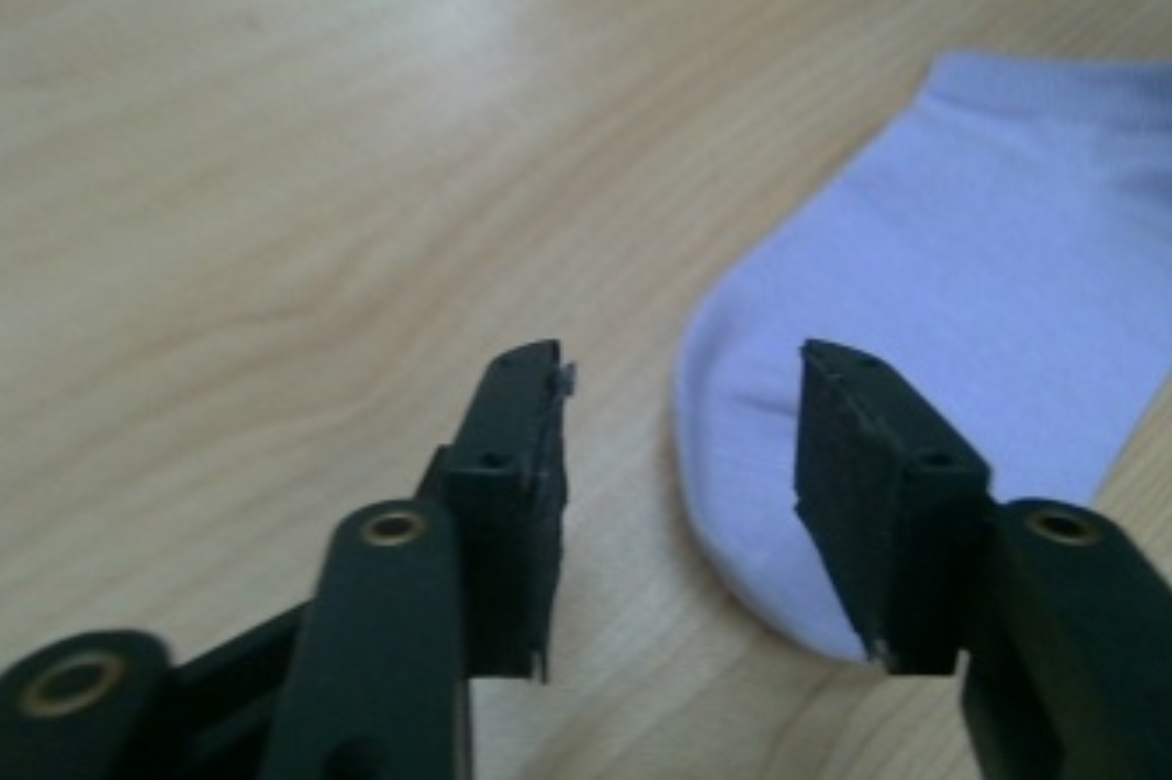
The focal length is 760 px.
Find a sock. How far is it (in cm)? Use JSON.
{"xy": [1019, 253], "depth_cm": 17.5}
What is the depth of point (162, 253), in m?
0.17
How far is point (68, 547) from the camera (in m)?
0.14
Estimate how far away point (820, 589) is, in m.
0.13
